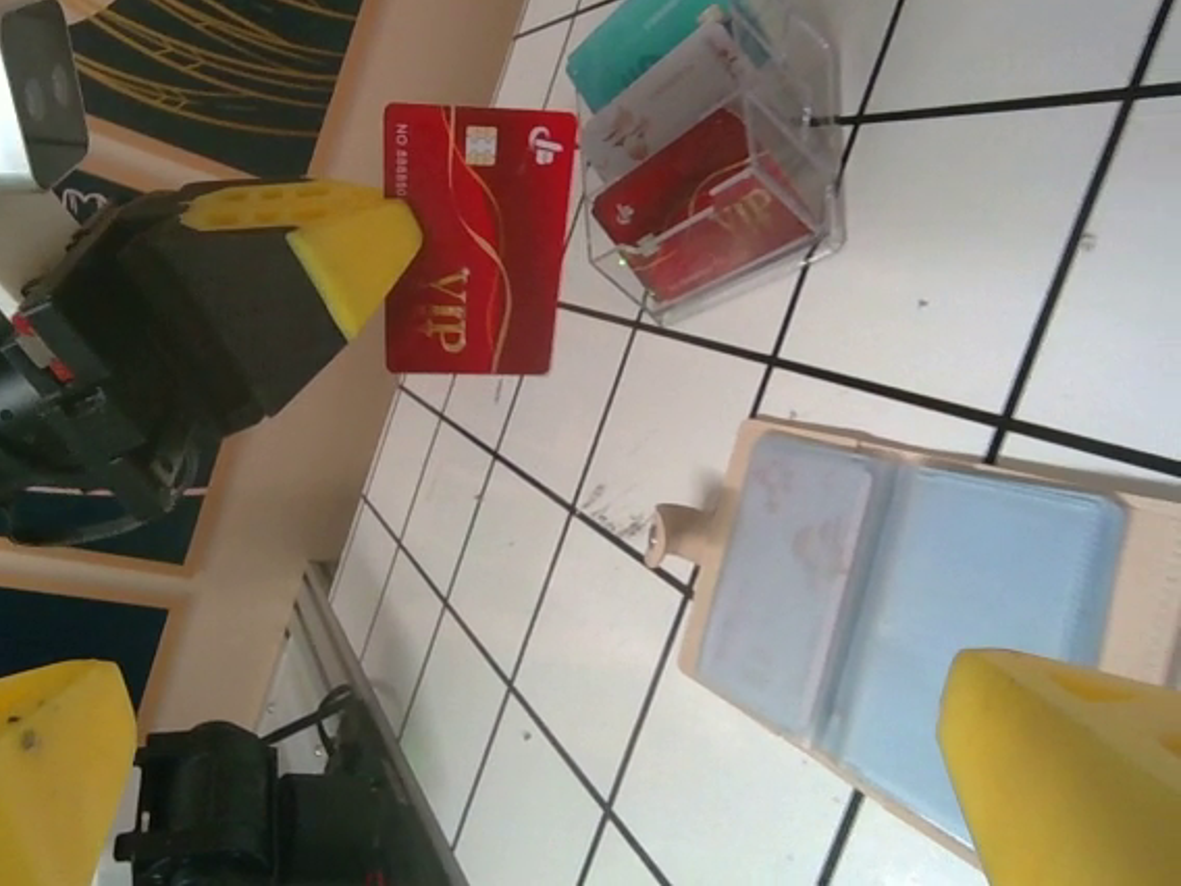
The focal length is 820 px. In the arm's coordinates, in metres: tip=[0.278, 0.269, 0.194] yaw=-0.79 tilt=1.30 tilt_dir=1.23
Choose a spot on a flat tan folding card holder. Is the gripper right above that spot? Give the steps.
Flat tan folding card holder: pixel (911, 616)
Where the gripper would land: right of the picture
Error right in the picture ~ -0.058 m
Error up in the picture ~ 0.056 m
Picture right, in the arm's axes = (cos(yaw), sin(yaw)) = (cos(-0.79), sin(-0.79)) = (0.704, -0.710)
Picture up, in the arm's axes = (-sin(yaw), cos(yaw)) = (0.710, 0.704)
Move = error right * picture right + error up * picture up = -0.058 * (0.704, -0.710) + 0.056 * (0.710, 0.704) = (-0.001, 0.081) m
Target = tip + move = (0.278, 0.269) + (-0.001, 0.081) = (0.277, 0.350) m
Distance to move = sqrt((-0.001)**2 + 0.081**2) = 0.081 m
Lined up (within 0.02 m)? 0.081 >= 0.02, so no
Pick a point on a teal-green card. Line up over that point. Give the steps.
Teal-green card: pixel (651, 23)
Where the gripper would land: right of the picture
Error right in the picture ~ -0.059 m
Error up in the picture ~ 0.304 m
Picture right, in the arm's axes = (cos(yaw), sin(yaw)) = (cos(-0.79), sin(-0.79)) = (0.704, -0.710)
Picture up, in the arm's axes = (-sin(yaw), cos(yaw)) = (0.710, 0.704)
Move = error right * picture right + error up * picture up = -0.059 * (0.704, -0.710) + 0.304 * (0.710, 0.704) = (0.174, 0.256) m
Target = tip + move = (0.278, 0.269) + (0.174, 0.256) = (0.452, 0.525) m
Distance to move = sqrt(0.174**2 + 0.256**2) = 0.310 m
Already lined up (within 0.02 m)? 0.310 >= 0.02, so no
